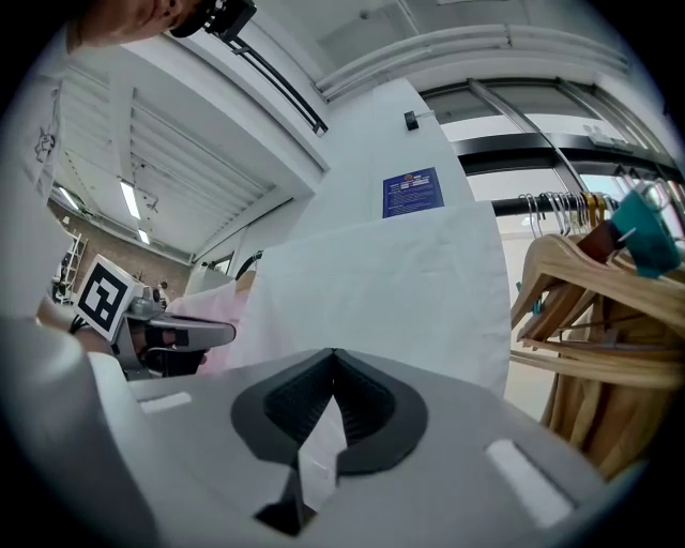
Could you tell me how far apart pixel <377, 184> and pixel <247, 199> really are?
A. 254.3 centimeters
B. 170.9 centimeters
B.
is pixel <383, 179> further away than 190 centimeters from cam
A. Yes
B. No
B.
Which one is closer to the lens, pixel <377, 184> or pixel <230, 218>, in this image?
A. pixel <230, 218>
B. pixel <377, 184>
B.
How far is pixel <247, 199> from where the picture was taken?
A. 179.3 centimeters
B. 378.2 centimeters
C. 797.6 centimeters
A.
Tell me the distance between pixel <230, 218> and pixel <383, 179>.
A. 243.2 centimeters
B. 347.8 centimeters
C. 170.0 centimeters
A.
Which one is less deep in the scene, pixel <422, 232> or pixel <245, 208>?
A. pixel <245, 208>
B. pixel <422, 232>
B.
